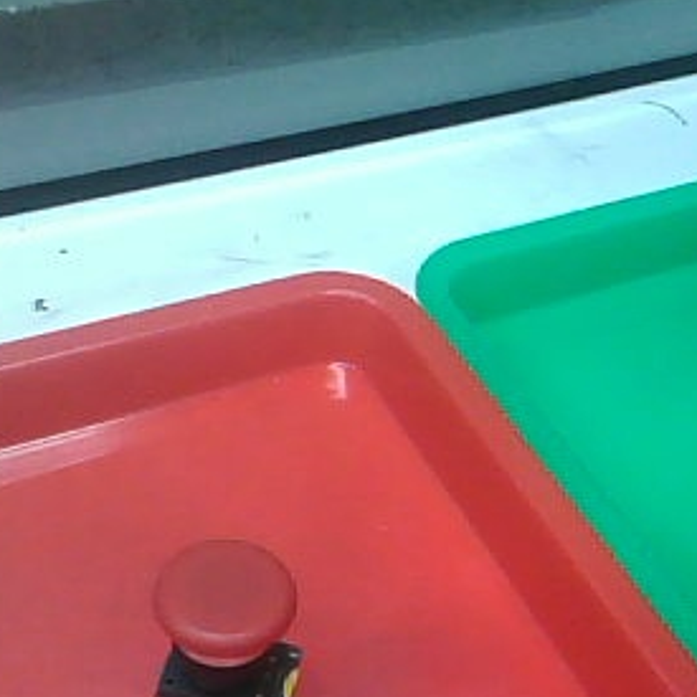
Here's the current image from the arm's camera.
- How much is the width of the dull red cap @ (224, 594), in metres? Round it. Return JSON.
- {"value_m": 0.04}
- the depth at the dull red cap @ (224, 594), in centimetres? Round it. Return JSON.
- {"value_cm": 33}
